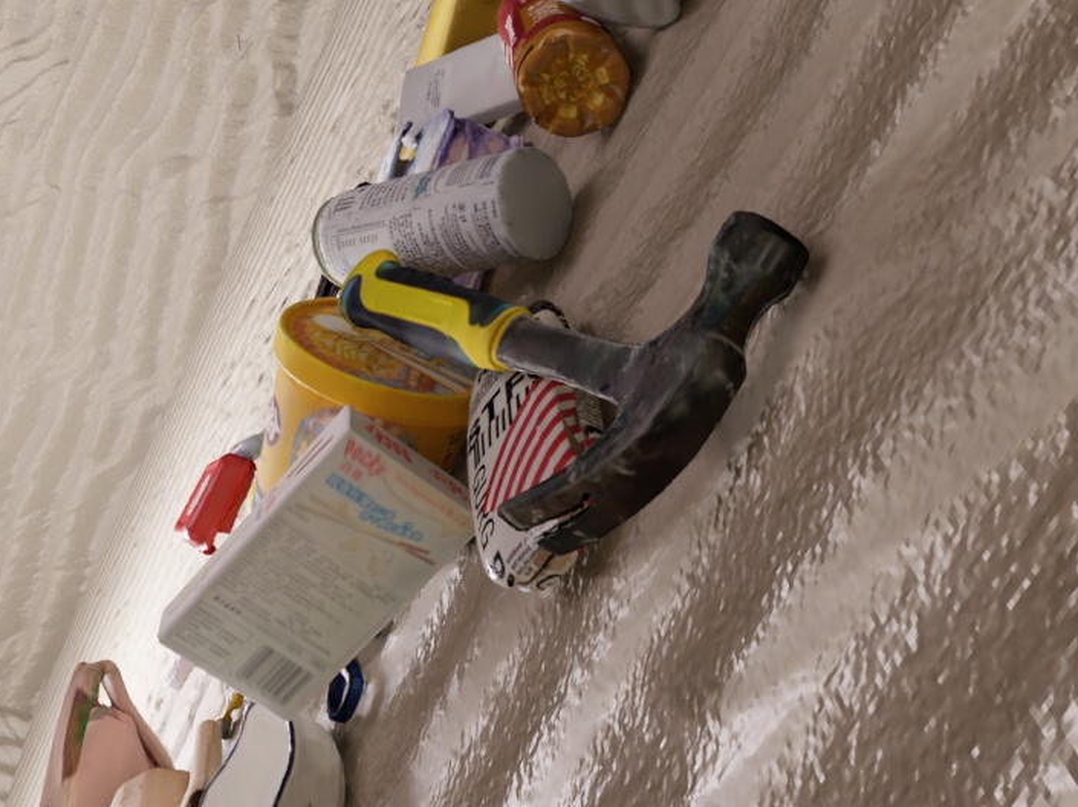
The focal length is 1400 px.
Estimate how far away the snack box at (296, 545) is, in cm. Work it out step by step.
Edges: (422, 457), (221, 682)
Physical size ~ 14.8 cm
Apparent size = sqrt((422 - 221)**2 + (682 - 457)**2) = 302 px
Depth = focal length * physical size / apparent size = 1400 * 14.8 / 302 = 68.6 cm
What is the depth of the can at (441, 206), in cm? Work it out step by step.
Edges: (313, 247), (573, 196)
Physical size ~ 14.1 cm
Apparent size = sqrt((573 - 313)**2 + (247 - 196)**2) = 265 px
Depth = focal length * physical size / apparent size = 1400 * 14.1 / 265 = 74.5 cm
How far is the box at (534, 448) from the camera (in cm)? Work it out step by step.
Edges: (544, 378), (509, 589)
Physical size ~ 8.9 cm
Apparent size = sqrt((544 - 509)**2 + (589 - 378)**2) = 214 px
Depth = focal length * physical size / apparent size = 1400 * 8.9 / 214 = 58.2 cm
